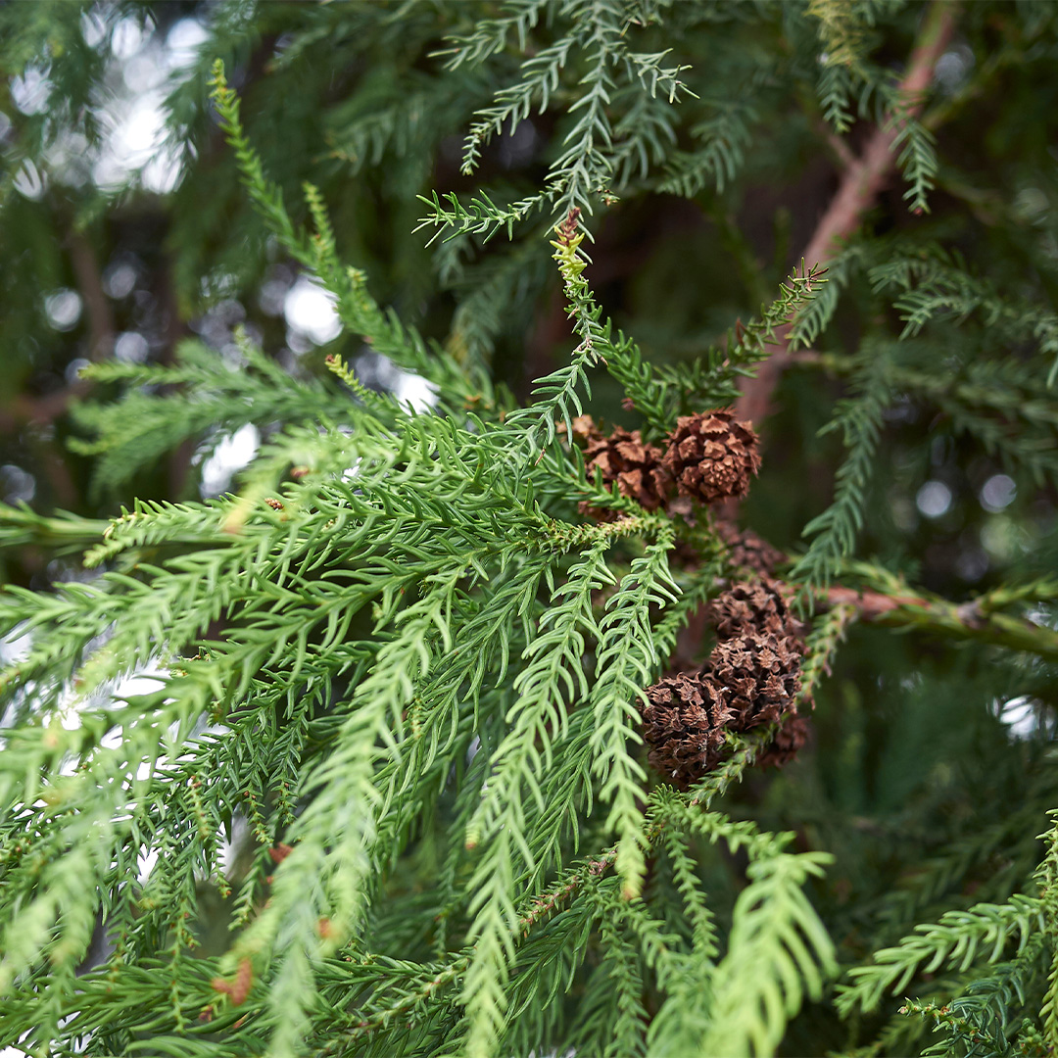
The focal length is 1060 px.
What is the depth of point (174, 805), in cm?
17.8
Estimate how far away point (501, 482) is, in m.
0.18
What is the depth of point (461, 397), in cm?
22.7
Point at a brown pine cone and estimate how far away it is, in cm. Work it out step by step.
Position in the image: (685, 726)
Opposite edges: (682, 789), (689, 673)
Span in pixels = √((689 − 682)² + (789 − 673)²) = 116 px
True span ≈ 2.0 cm
Distance from the camera = focal length × true span ÷ span in pixels = 1060 × 2.0 ÷ 116 = 18.3 cm
